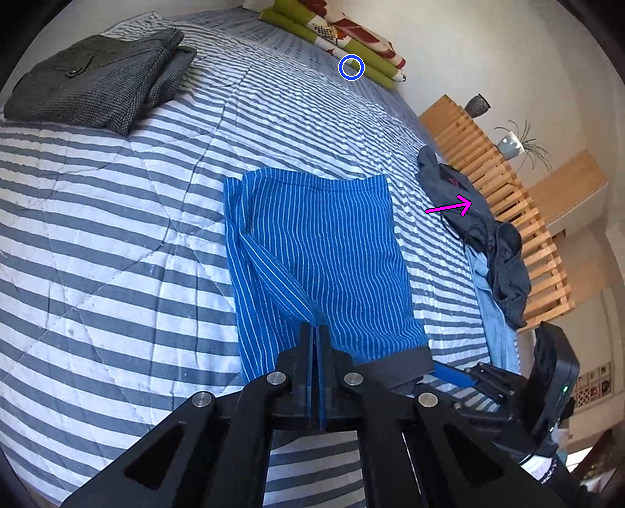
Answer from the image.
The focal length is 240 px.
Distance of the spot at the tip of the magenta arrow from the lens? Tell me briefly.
542mm.
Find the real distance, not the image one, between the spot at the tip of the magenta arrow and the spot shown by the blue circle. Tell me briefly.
About 1076mm.
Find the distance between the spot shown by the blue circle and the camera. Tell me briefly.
About 999mm.
